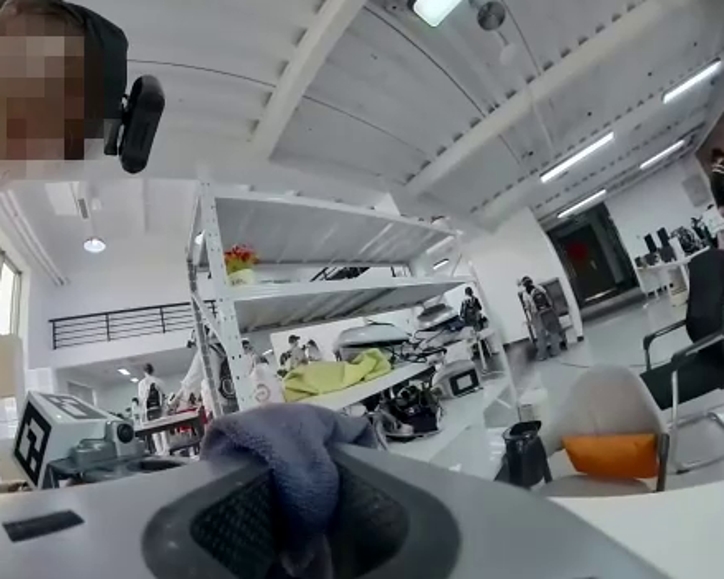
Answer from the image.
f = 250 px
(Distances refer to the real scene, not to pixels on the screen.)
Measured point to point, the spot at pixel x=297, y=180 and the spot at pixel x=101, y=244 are 614.4 centimeters apart.
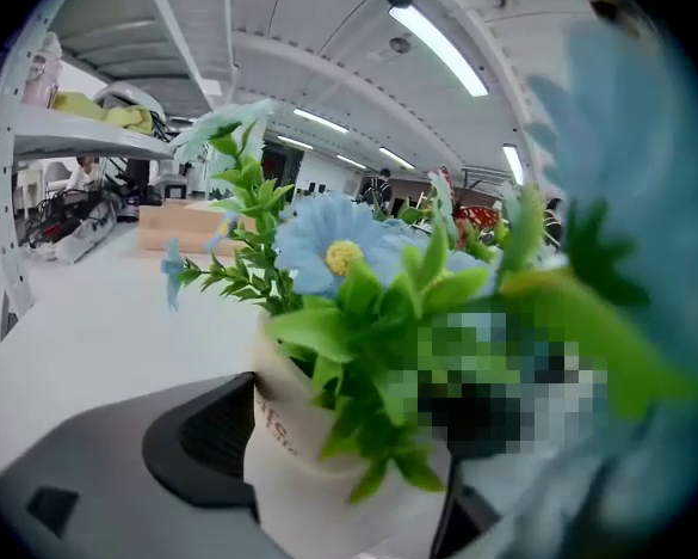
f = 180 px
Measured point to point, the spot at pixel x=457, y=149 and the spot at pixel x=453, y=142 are 28.3 centimeters apart.
